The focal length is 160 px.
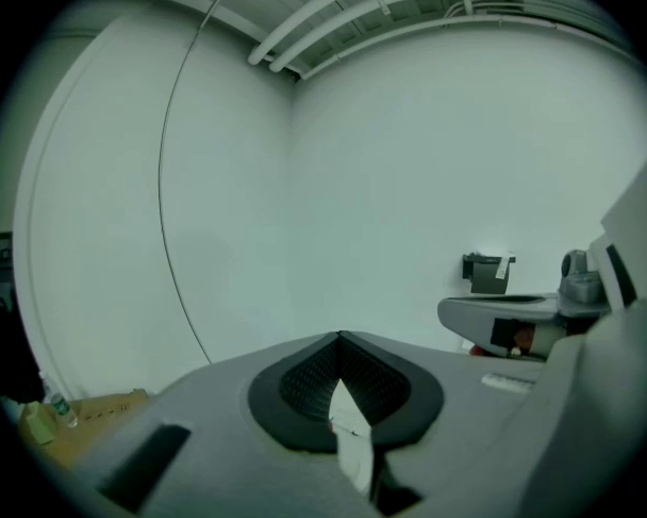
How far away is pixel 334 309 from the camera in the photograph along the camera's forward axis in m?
0.932

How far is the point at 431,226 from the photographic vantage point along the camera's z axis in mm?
585

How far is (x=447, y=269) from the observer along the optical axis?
1.835ft

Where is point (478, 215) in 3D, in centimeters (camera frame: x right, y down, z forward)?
(60.6, -16.9, 46.3)

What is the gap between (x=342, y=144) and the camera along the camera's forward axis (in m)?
0.796

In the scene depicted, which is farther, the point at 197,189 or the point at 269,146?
the point at 269,146

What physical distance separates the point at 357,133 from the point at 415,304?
3.053ft

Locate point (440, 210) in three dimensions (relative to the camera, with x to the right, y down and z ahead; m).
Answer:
(0.481, -0.201, 0.556)

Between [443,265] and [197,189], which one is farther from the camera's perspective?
[197,189]

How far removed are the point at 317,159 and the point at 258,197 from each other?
439 millimetres

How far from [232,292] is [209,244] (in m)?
0.286

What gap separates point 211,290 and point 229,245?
25.3cm

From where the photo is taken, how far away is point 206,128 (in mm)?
609

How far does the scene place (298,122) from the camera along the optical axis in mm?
982

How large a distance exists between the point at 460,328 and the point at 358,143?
0.938 m

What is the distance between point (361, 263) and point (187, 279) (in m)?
0.861

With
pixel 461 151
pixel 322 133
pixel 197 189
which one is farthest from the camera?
pixel 322 133

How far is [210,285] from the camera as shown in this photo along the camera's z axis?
72.8 cm

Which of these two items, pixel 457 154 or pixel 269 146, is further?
pixel 269 146

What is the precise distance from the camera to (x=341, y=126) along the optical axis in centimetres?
78.4

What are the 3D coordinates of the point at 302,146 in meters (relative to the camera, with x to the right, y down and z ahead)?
(-0.151, -0.778, 0.975)

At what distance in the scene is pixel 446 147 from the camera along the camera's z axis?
1.619 feet

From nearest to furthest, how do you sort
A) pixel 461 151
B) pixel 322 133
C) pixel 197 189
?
pixel 461 151 → pixel 197 189 → pixel 322 133
